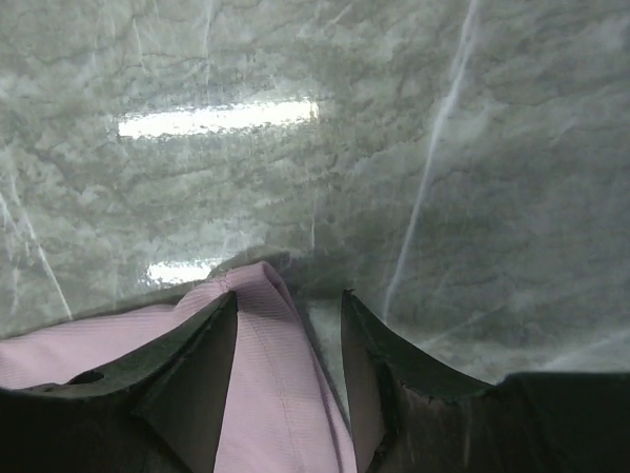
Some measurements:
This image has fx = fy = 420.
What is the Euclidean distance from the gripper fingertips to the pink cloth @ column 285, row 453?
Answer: 3.0 in
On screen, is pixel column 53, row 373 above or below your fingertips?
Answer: below
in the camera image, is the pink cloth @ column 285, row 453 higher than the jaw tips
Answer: no
